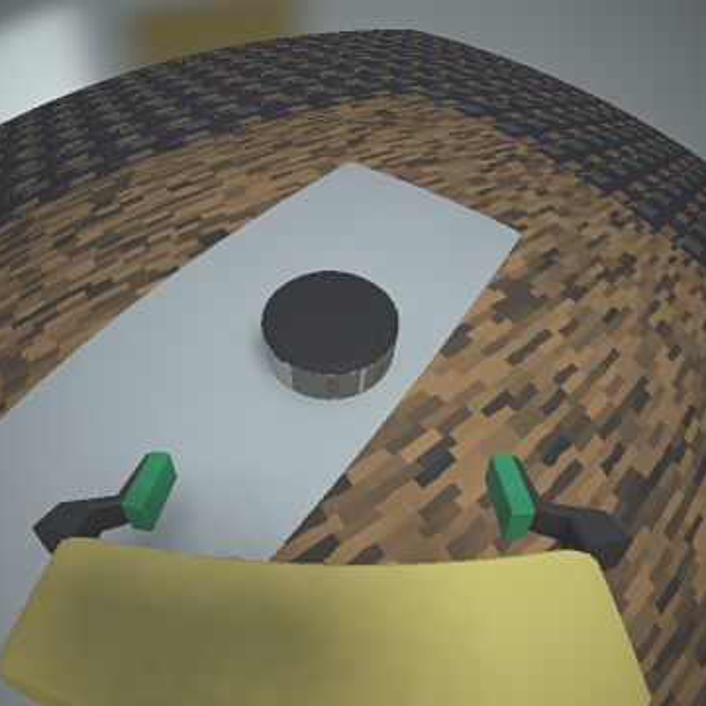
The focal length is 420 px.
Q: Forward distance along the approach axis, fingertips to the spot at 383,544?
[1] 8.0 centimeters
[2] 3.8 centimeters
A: 2
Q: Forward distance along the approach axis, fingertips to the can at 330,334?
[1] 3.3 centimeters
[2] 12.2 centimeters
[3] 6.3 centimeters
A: 2
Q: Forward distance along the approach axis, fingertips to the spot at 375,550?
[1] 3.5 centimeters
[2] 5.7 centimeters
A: 1
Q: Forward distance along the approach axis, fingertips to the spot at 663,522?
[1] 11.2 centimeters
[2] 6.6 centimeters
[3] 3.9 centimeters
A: 3
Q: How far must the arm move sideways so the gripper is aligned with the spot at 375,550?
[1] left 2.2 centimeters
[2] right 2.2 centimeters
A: 2
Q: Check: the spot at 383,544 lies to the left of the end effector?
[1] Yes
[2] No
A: 2
